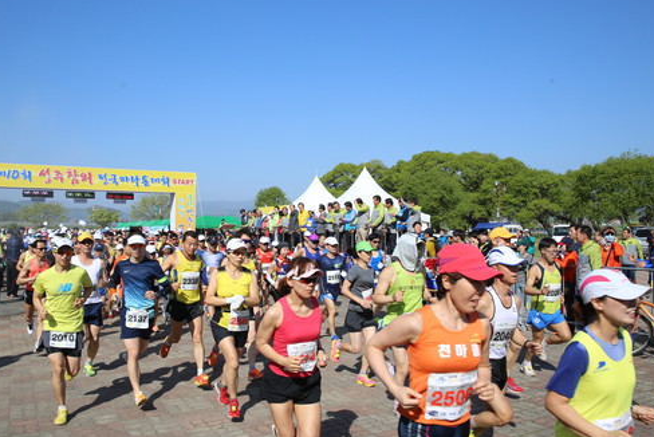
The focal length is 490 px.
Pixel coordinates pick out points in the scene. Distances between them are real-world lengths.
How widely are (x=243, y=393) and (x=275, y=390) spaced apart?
3.01 meters

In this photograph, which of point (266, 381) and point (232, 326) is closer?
point (266, 381)

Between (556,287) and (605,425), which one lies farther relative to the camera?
(556,287)

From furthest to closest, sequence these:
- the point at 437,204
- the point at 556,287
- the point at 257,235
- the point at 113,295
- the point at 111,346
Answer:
the point at 437,204 > the point at 257,235 > the point at 113,295 > the point at 111,346 > the point at 556,287

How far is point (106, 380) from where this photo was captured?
749 centimetres

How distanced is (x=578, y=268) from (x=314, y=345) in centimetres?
836

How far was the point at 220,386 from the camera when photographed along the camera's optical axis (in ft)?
21.0

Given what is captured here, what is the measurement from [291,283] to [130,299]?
316 centimetres

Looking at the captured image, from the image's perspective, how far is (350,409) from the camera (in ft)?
20.4

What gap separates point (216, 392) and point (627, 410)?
17.8 ft

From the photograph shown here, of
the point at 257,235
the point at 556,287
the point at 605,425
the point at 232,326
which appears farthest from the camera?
the point at 257,235

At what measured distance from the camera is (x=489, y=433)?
215 inches

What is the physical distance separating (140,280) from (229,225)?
2430cm

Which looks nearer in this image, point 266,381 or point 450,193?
point 266,381

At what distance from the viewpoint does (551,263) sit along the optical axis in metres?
7.45

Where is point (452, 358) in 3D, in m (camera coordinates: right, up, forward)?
(0.73, -0.83, 2.92)

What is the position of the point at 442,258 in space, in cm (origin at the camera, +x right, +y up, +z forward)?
(69, -24, 296)

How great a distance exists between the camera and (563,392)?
2.72 meters

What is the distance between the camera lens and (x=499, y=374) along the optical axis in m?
5.29

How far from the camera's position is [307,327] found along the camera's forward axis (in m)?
4.26

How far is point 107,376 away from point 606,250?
11.7 m

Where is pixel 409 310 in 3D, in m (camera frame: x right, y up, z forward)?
(1.11, -1.24, 6.68)

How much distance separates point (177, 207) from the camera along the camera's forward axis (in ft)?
111
